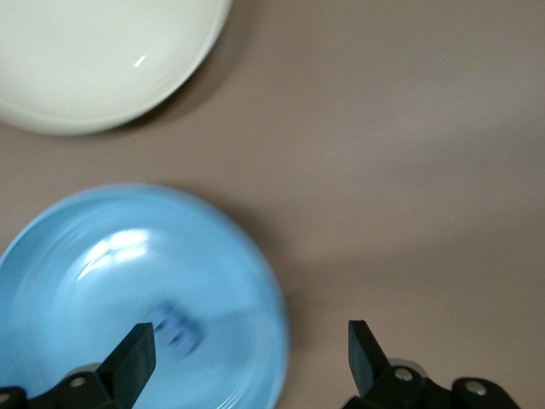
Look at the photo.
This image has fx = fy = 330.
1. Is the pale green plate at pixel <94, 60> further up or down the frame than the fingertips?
The pale green plate at pixel <94, 60> is further up in the frame.
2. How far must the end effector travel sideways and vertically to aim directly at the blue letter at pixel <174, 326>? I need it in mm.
Left by 56 millimetres, down by 28 millimetres.
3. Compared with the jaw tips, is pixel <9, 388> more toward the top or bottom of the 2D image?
Pixel <9, 388> is nearer the bottom of the 2D image than the jaw tips.
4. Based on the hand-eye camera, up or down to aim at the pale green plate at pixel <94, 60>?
Up.
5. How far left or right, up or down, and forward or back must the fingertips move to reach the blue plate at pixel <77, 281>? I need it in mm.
Left by 123 millimetres, up by 1 millimetre, forward by 60 millimetres.
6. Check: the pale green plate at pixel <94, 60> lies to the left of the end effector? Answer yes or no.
Yes.
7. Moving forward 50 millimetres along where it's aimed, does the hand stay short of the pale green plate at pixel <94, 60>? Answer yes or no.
Yes.
